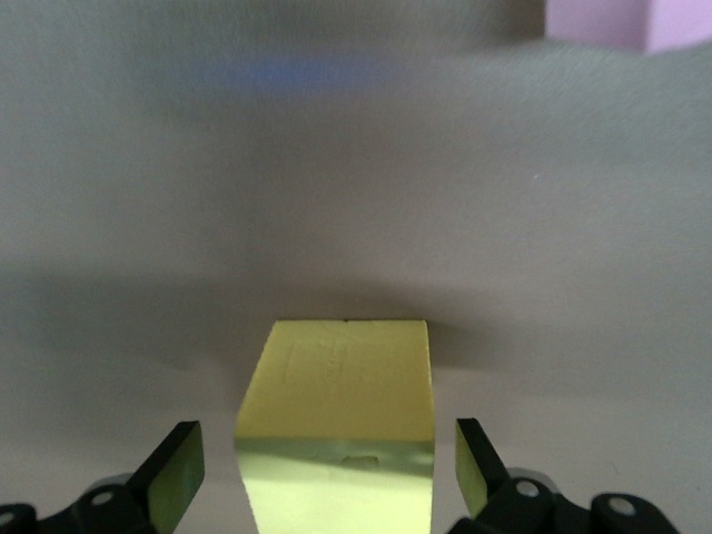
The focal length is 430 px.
**Question:** Which of the yellow block @ (x=339, y=389) or the pink block @ (x=628, y=22) has the larger y coordinate if y increases upward in the image?
a) the yellow block
b) the pink block
**Answer:** b

**Question:** Pulling a string tight with the yellow block @ (x=339, y=389) as the anchor and the pink block @ (x=628, y=22) as the far end, which way does it stretch in the image, left or right?
a) right
b) left
**Answer:** a

**Question:** After an up-down flip of the picture, where would the pink block @ (x=628, y=22) sit relative to the yellow block @ (x=339, y=389): right or left?
a) right
b) left
**Answer:** a

**Question:** With only the camera's flash lighting them and equally reflective surfaces, which should I tell someone will look brighter, the yellow block @ (x=339, y=389) or the pink block @ (x=628, y=22)?
a) the yellow block
b) the pink block
**Answer:** b

